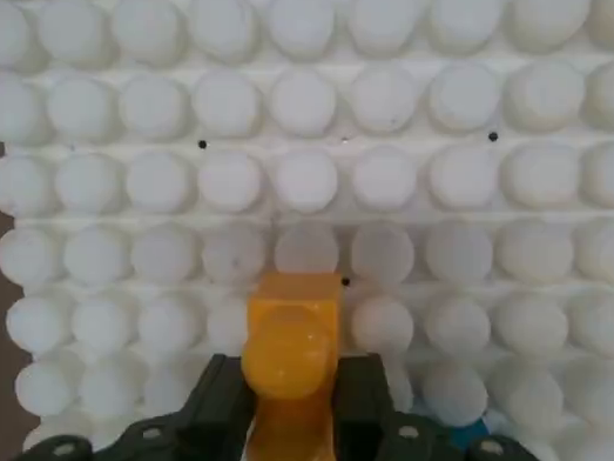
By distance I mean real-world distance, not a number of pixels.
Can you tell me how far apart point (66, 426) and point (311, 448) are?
0.491 feet

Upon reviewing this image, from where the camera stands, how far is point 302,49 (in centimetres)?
18.0

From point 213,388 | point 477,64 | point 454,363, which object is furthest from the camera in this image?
point 454,363

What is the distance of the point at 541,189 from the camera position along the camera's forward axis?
0.572 ft

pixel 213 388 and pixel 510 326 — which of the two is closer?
pixel 213 388

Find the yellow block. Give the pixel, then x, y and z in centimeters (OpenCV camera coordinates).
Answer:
(290, 399), at (-0.5, 4.7, 12.7)

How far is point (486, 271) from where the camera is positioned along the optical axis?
18.2 cm

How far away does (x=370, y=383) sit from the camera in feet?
0.413

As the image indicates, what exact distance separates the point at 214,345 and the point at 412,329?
87mm

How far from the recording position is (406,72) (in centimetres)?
17.4

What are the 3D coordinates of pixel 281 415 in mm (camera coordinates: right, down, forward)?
(-7, 53, 130)

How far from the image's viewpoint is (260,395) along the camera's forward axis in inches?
5.10

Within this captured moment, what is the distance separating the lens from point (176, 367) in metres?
0.208

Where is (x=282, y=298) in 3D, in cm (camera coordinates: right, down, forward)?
(-0.8, 2.1, 14.4)

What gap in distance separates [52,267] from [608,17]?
250 millimetres

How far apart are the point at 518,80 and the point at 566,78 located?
1.7cm

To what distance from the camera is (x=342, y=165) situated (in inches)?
7.61

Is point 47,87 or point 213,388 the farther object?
point 47,87
